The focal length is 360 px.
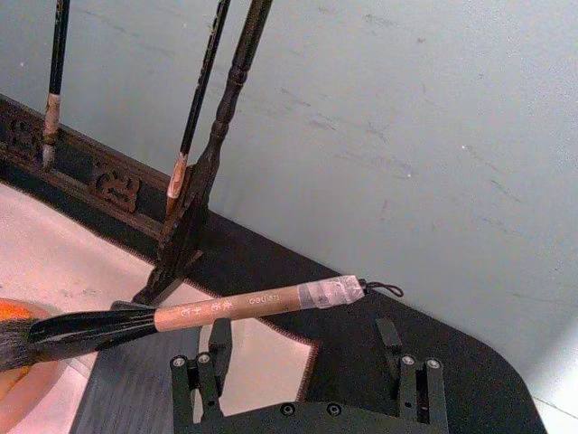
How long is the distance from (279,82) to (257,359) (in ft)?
0.978

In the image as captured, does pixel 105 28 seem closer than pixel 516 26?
No

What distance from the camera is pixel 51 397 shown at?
0.715 feet

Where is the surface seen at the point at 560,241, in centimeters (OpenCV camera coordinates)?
(30.0, 2.7, 38.6)

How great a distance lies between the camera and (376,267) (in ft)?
1.500

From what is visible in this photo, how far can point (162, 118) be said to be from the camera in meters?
0.468

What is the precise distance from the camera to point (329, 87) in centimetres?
39.8

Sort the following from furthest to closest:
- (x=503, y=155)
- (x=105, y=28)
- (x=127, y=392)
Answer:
(x=105, y=28) > (x=503, y=155) > (x=127, y=392)

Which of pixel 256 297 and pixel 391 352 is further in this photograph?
pixel 256 297

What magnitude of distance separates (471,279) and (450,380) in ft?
0.411

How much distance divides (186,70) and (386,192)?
0.936ft

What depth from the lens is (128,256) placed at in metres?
0.350

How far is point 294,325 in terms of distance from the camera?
1.156 ft

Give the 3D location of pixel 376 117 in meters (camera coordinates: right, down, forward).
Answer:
(0.099, -0.112, 0.396)

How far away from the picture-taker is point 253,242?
1.499 feet

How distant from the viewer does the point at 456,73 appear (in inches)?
14.13

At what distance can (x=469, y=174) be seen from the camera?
1.275 ft

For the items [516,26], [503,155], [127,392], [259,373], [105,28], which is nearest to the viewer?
[127,392]

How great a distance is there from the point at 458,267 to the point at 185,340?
338 millimetres

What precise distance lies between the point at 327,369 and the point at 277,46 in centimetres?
34.1

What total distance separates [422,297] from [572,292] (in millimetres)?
161

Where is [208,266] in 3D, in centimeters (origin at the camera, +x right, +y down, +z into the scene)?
(-8.5, 5.3, 38.5)

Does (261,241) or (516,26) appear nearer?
(516,26)
